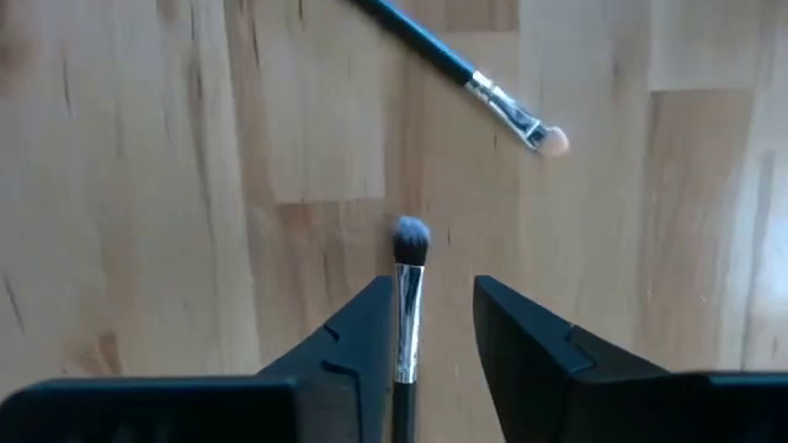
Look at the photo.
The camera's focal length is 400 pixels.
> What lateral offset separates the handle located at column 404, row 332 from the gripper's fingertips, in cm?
left: 1.0
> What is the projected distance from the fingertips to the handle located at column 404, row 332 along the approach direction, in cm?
1.2
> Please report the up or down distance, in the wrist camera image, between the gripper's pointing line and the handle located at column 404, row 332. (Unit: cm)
down: 2.2
